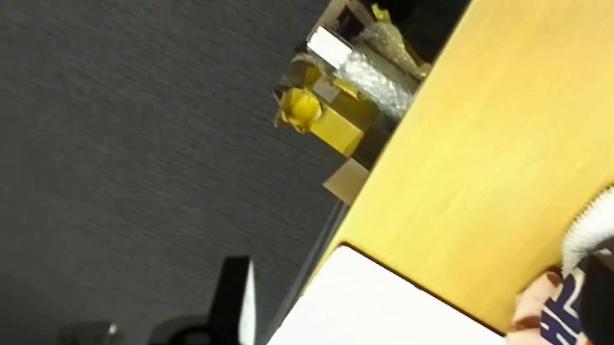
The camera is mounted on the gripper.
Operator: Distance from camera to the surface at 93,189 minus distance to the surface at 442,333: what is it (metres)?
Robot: approximately 1.41 m
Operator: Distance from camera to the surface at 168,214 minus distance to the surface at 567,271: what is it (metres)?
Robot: approximately 1.46 m
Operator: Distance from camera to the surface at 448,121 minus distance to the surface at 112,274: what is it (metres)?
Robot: approximately -1.70 m
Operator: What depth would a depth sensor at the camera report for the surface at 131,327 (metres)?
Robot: approximately 2.32 m
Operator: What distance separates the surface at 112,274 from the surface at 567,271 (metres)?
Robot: approximately 1.96 m
